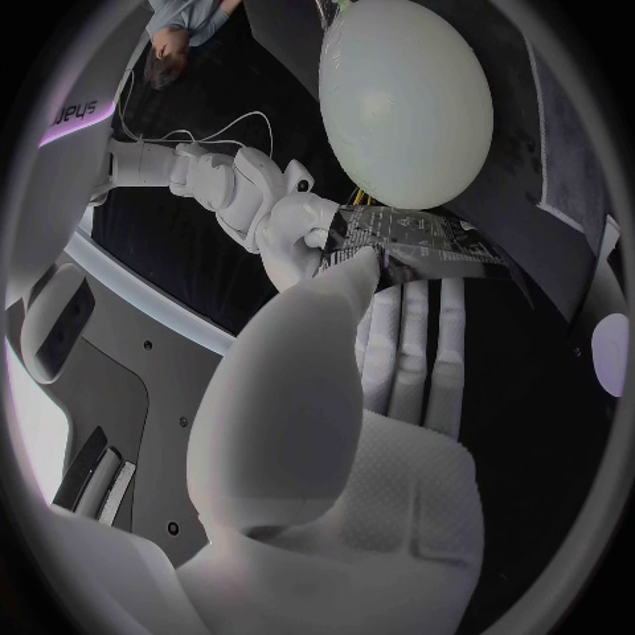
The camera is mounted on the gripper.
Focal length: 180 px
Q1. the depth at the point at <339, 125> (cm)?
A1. 10.4 cm

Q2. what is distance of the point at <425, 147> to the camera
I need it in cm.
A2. 8.6 cm

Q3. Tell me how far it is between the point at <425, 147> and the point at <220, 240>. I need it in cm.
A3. 135.2 cm

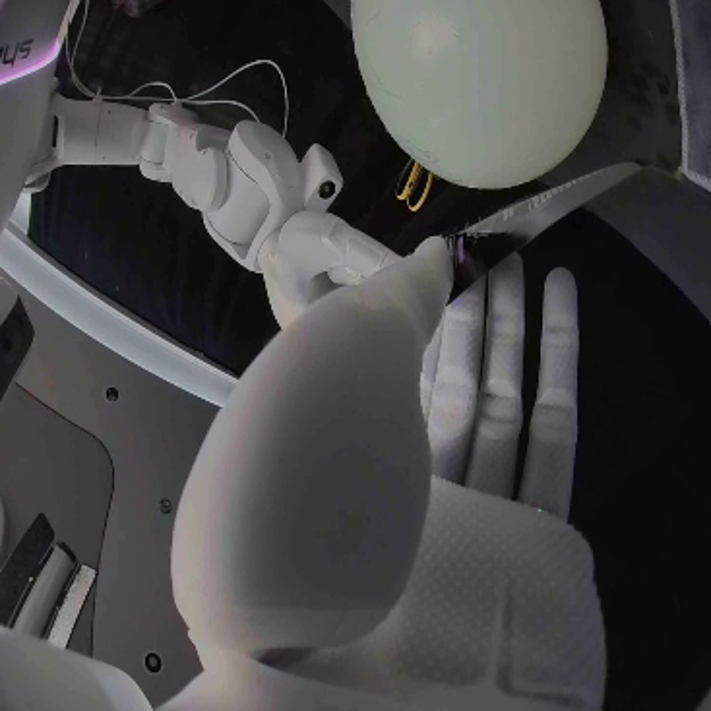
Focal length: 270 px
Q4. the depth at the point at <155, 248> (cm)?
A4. 109.0 cm

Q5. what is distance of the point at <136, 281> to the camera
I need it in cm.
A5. 116.5 cm

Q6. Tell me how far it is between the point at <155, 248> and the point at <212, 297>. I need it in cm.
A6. 37.9 cm

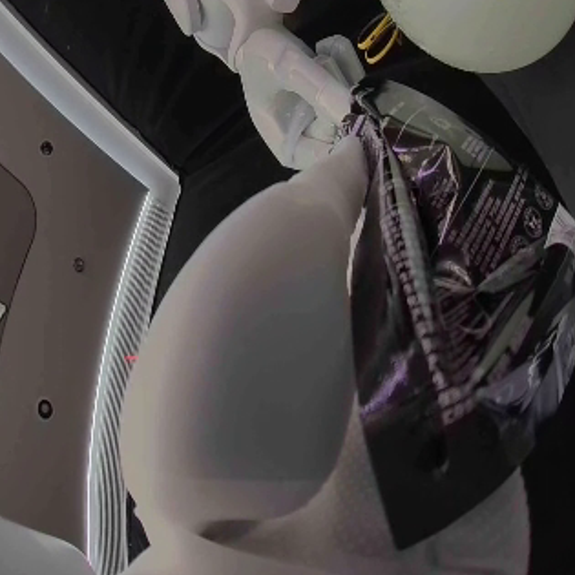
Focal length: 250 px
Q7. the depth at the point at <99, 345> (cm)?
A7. 112.1 cm

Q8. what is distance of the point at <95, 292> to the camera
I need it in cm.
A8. 113.2 cm

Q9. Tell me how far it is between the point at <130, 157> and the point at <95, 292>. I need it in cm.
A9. 70.1 cm

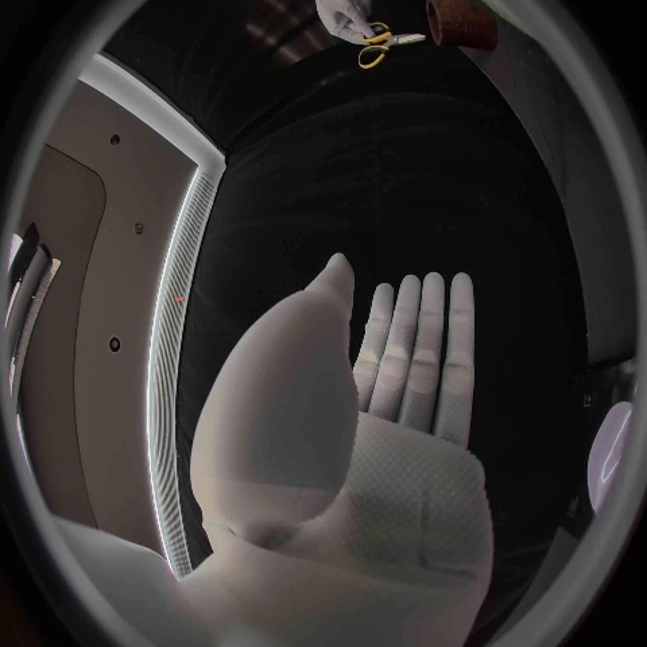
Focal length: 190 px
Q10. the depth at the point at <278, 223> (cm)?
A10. 72.9 cm

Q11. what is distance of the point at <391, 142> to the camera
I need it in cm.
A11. 51.7 cm

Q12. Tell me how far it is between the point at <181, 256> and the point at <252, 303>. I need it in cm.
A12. 84.8 cm

